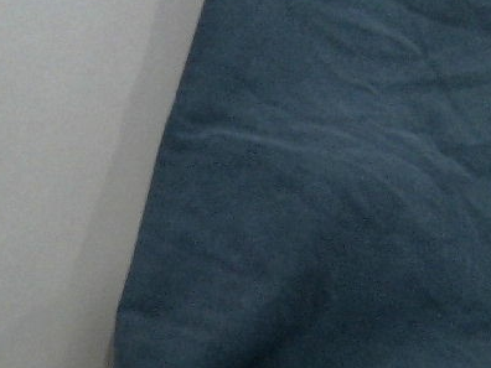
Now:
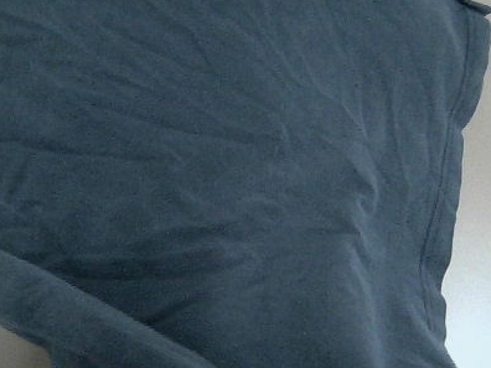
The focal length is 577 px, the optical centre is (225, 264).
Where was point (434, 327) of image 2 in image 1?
out of view
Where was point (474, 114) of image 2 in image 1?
out of view
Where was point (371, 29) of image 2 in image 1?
out of view
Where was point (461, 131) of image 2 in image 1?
out of view
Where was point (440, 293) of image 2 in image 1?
out of view
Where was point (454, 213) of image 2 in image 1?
out of view
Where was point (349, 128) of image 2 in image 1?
out of view
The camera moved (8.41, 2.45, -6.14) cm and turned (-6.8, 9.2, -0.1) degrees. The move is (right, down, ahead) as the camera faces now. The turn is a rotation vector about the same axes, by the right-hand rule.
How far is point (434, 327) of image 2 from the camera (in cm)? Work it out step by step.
Same point in image 1: out of view, so can't triangulate
Depth ~ 38.9 cm
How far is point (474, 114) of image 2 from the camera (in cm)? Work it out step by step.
Same point in image 1: out of view, so can't triangulate
Depth ~ 47.3 cm
